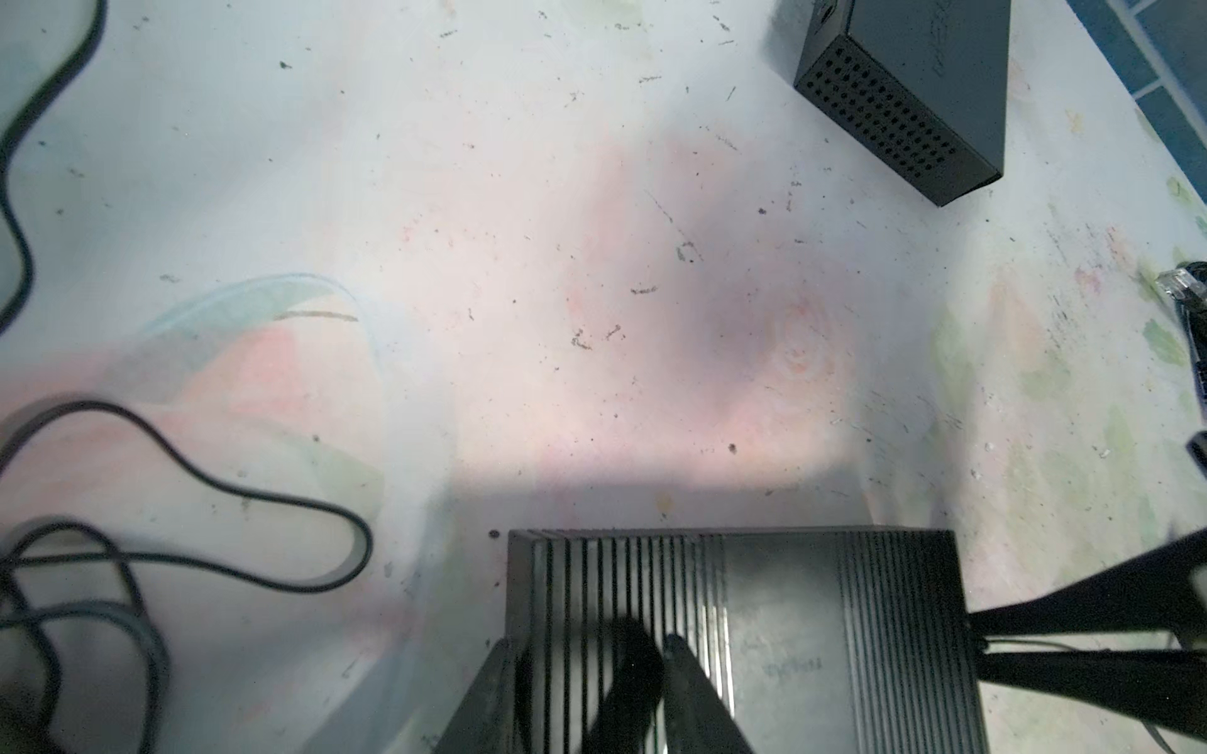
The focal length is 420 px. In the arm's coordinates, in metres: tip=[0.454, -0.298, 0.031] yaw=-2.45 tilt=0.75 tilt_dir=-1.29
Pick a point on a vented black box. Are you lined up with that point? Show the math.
Vented black box: pixel (903, 64)
Spot straight below the gripper: (583, 657)
Gap right in the image ≈ 0.144 m
Gap up in the image ≈ 0.204 m
Image right, in the arm's axes = (cos(yaw), sin(yaw)) = (cos(-2.45), sin(-2.45)) = (-0.770, -0.638)
Image up, in the arm's axes = (-sin(yaw), cos(yaw)) = (0.638, -0.770)
Move = gap right × image right + gap up × image up = 0.144 × (-0.770, -0.638) + 0.204 × (0.638, -0.770) = (0.019, -0.249) m
Target = tip + move = (0.454, -0.298) + (0.019, -0.249) = (0.473, -0.547) m
Length of the move = √(0.019² + (-0.249)²) = 0.250 m
Lined up (within 0.02 m)? 0.250 ≥ 0.02, so no
